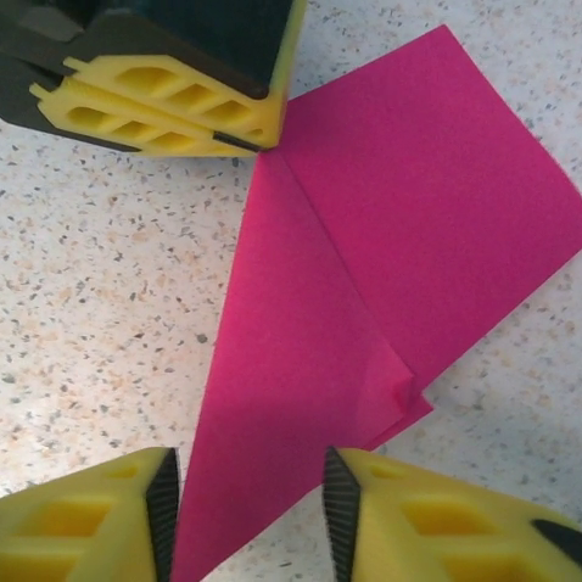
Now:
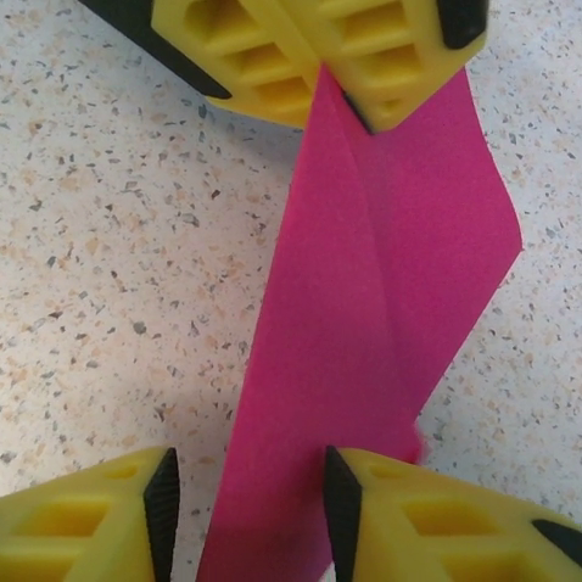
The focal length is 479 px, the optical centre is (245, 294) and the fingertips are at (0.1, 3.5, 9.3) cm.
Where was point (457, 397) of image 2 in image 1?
[493, 369]
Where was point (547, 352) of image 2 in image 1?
out of view
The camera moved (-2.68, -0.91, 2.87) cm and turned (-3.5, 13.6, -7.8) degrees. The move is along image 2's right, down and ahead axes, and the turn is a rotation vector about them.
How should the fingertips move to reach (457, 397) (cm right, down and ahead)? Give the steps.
In image 1: (493, 369)
Lens distortion: small
Without the rotation = (493, 369) rotated by (3.5, -13.6, 7.8) degrees = (352, 357)
Disparity in x = 352 - 457 = -105 px
Pixels from centre = 352 - 245 = 107 px
Depth = (focal length * move right - pixels from centre * move ahead) / disparity = (479 * (-2.68) - 107 * 2.87) / (-105) = (-1283.72 - 307.09) / (-105) = -1590.81 / (-105) = 15.2 cm
Right of the camera = (x - centre x) * depth / focal length = (457 - 245) * 15.2 / 479 = 6.7 cm
Down from the camera = (y - centre y) * depth / focal length = (397 - 294) * 15.2 / 479 = 3.3 cm
From the fingertips = (right, down, depth) - fingertips = (6.7, 3.3, 15.2) - (0.1, 3.5, 9.3) = (6.6, -0.2, 5.9) cm
Between the fingers? no
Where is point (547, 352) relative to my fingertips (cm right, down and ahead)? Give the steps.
In image 1: out of view, so can't triangulate
Depth by eye: about 16.7 cm
Right of the camera: about 10.7 cm
Down from the camera: about 2.0 cm
From the fingertips = (right, down, depth) - fingertips = (10.7, 2.0, 16.7) - (0.1, 3.5, 9.3) = (10.6, -1.5, 7.4) cm
Between the fingers? no
